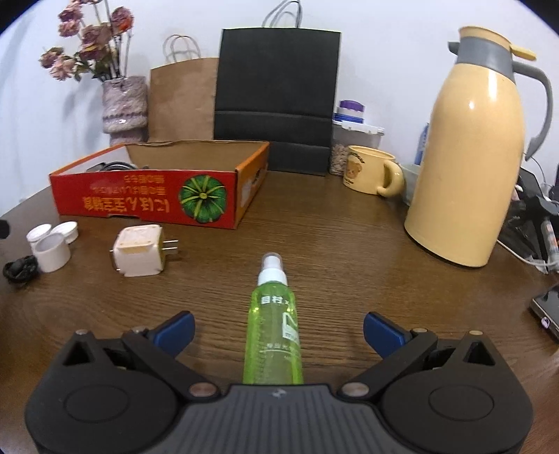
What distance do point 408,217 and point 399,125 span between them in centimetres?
37.7

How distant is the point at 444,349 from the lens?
7.5 centimetres

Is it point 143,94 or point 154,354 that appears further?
point 143,94

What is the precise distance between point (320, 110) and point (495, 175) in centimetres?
36.6

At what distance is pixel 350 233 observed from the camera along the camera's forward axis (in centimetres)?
32.1

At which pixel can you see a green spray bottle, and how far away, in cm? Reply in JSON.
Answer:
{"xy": [274, 321], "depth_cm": 11.9}

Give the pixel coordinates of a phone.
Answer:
(548, 307)

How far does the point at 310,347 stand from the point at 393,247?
0.626 ft

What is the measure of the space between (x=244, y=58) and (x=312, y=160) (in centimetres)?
27.3

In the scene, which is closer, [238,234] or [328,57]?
[238,234]

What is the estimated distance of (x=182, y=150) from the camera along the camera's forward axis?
18.63 inches

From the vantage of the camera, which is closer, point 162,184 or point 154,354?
point 154,354

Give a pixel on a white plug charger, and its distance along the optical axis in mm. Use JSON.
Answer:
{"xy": [140, 255], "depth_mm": 205}

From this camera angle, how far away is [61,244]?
0.20 metres

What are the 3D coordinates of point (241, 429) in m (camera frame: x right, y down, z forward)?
(-0.008, 0.036, 0.043)

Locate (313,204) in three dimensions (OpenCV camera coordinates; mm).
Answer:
(50, -73, 390)

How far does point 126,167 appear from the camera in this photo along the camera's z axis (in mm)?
378

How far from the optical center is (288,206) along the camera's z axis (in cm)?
37.6

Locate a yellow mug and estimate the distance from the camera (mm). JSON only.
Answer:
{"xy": [369, 171], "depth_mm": 444}

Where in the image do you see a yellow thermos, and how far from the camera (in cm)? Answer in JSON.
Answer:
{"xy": [467, 146], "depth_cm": 21.6}

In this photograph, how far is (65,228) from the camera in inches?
9.76

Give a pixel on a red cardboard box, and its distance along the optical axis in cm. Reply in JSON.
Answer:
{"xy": [146, 198], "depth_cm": 28.7}

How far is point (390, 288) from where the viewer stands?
231mm
